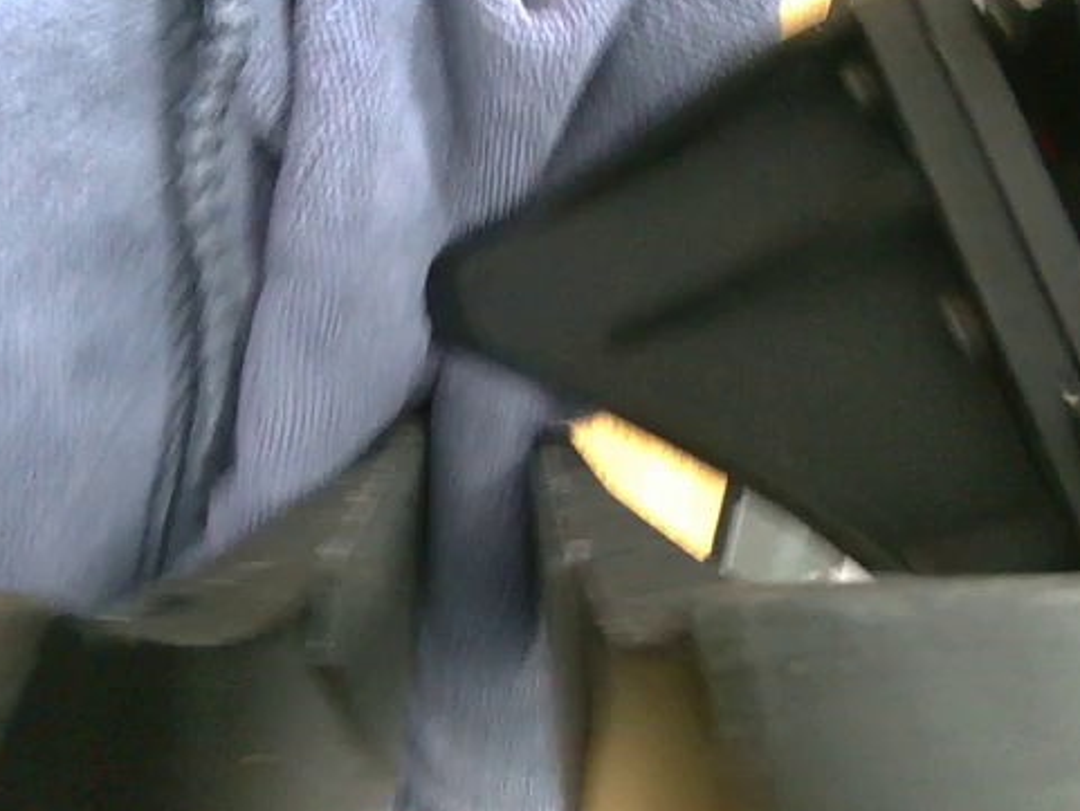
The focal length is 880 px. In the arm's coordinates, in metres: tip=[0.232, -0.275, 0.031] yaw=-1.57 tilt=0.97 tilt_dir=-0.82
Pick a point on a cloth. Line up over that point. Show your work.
Cloth: pixel (156, 93)
Going straight down, the gripper lands at: (474, 436)
Error right in the picture ≈ -0.043 m
Error up in the picture ≈ 0.057 m
Picture right, in the arm's axes = (cos(yaw), sin(yaw)) = (cos(-1.57), sin(-1.57)) = (0.001, -1.000)
Picture up, in the arm's axes = (-sin(yaw), cos(yaw)) = (1.000, 0.001)
Move = error right × picture right + error up × picture up = -0.043 × (0.001, -1.000) + 0.057 × (1.000, 0.001) = (0.057, 0.043) m
Target = tip + move = (0.232, -0.275) + (0.057, 0.043) = (0.289, -0.232) m
Length of the move = √(0.057² + 0.043²) = 0.071 m
Already lined up (within 0.02 m)? 0.071 ≥ 0.02, so no
